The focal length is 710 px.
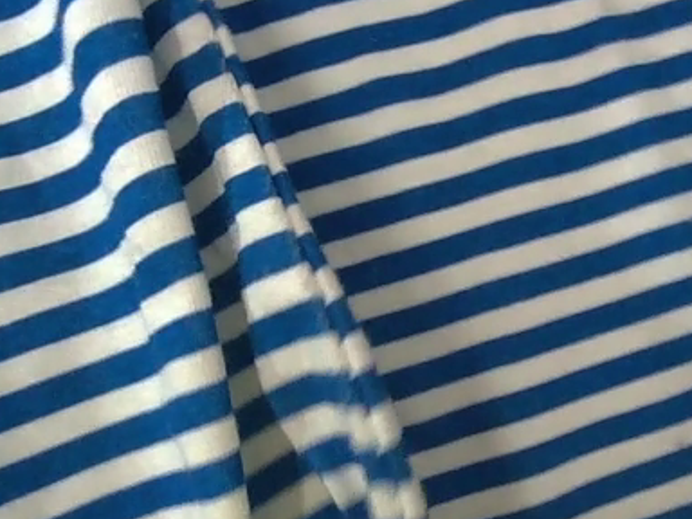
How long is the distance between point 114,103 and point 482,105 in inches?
2.06

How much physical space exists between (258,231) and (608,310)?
53 millimetres

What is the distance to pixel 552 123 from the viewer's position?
0.348ft

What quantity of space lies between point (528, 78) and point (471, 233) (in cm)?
2.5

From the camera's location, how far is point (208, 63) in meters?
0.104

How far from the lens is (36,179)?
0.349 feet

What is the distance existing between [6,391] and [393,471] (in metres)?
0.055

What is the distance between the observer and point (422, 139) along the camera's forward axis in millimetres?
106

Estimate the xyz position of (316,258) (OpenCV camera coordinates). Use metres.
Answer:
(-0.004, 0.000, 0.099)

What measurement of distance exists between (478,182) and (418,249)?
0.044ft

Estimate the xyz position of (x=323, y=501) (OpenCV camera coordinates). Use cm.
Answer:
(-0.3, 3.5, 9.9)

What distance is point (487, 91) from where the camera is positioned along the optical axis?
4.19 inches

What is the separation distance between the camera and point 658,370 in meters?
0.102

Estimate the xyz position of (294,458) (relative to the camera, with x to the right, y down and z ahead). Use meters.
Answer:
(-0.007, 0.028, 0.099)

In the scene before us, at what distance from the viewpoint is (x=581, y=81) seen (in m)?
0.107

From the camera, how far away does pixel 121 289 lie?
0.103 m

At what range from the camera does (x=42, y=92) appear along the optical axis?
0.108m
